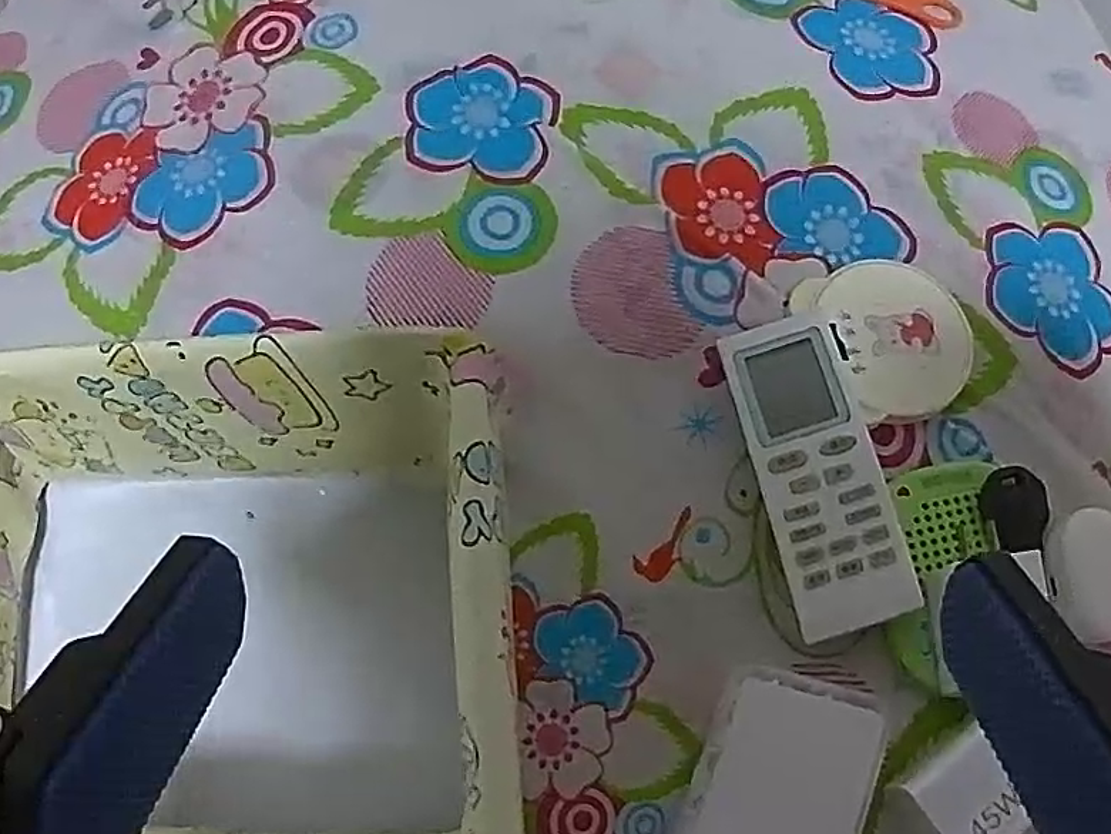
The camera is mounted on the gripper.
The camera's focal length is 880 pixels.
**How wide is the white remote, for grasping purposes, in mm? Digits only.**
43

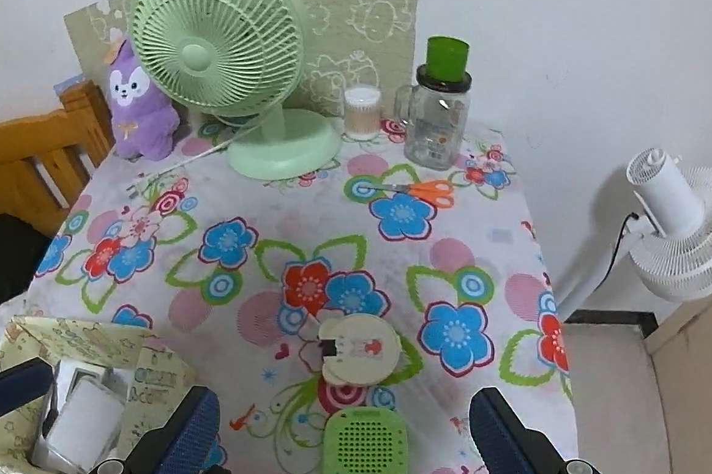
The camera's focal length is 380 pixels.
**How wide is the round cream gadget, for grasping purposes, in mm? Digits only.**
61

